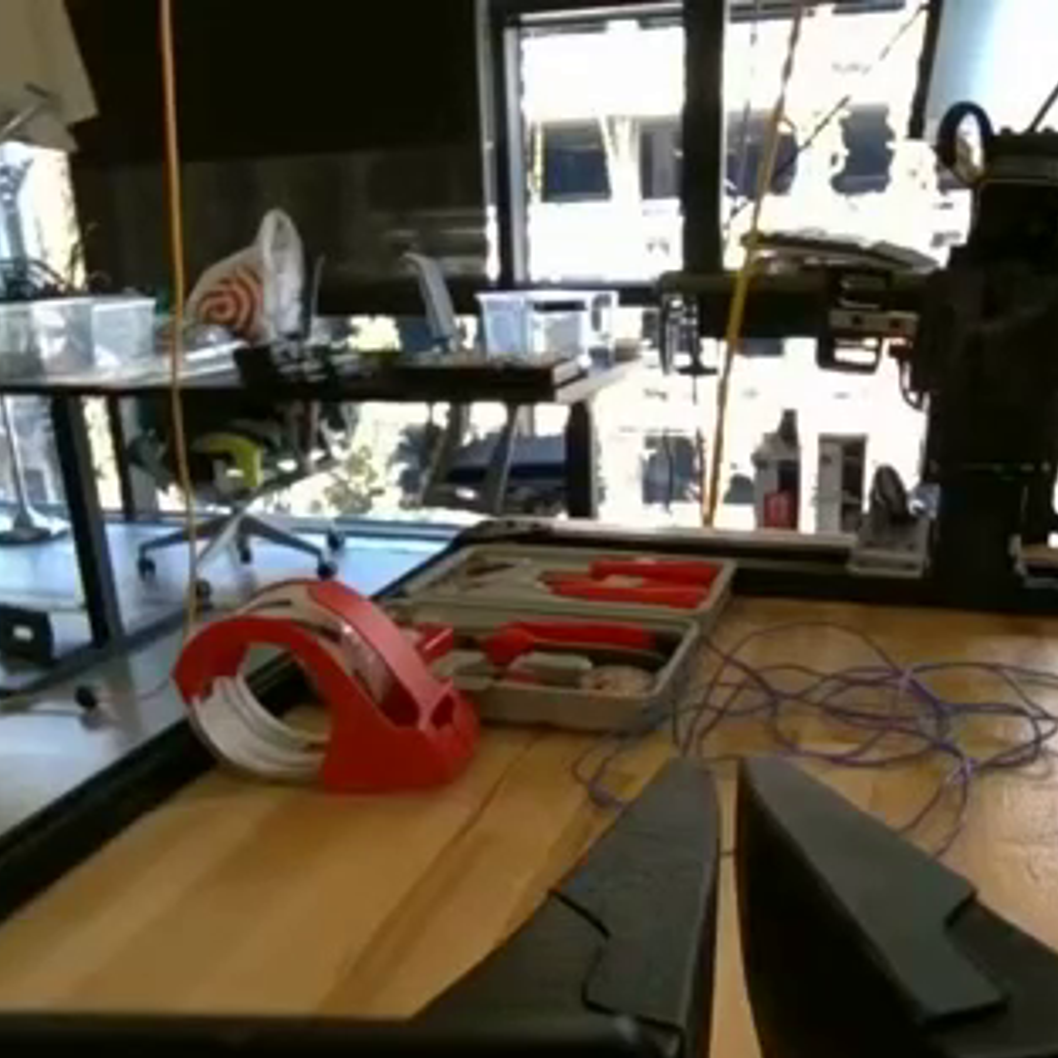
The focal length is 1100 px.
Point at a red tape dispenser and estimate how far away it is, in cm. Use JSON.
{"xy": [397, 745], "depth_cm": 50.7}
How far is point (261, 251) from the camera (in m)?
3.606
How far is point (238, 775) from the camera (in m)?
0.535
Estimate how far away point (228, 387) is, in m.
2.353
